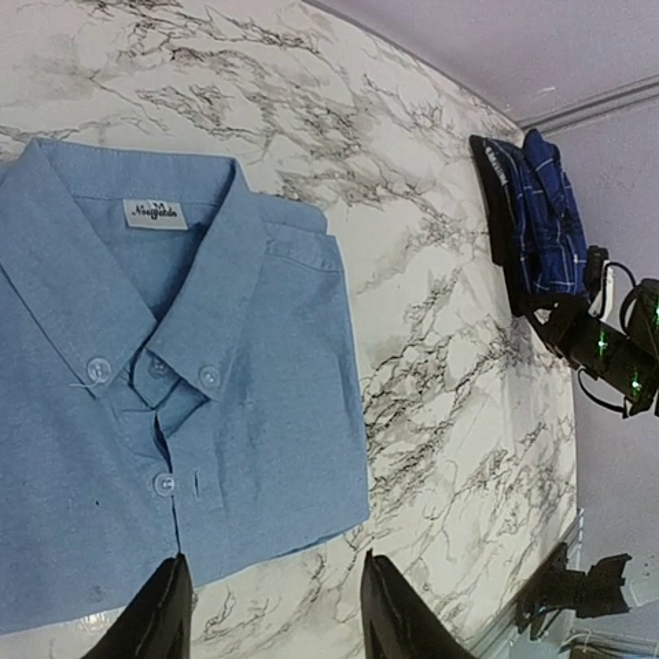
Vertically, in the tool's frame, how far is it from the tool tip's line to the collar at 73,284? Roughly is fine. Say it as you would aloud.
One inch up
Determine how far the end effector tips are from the cloth at 118,397. Roughly is fine. Say it as you would aloud.
Six inches
Still short of the collar after the jaws advance 9 inches straight ahead?
No
Which way to the collar from the tool tip, left or right?
Left
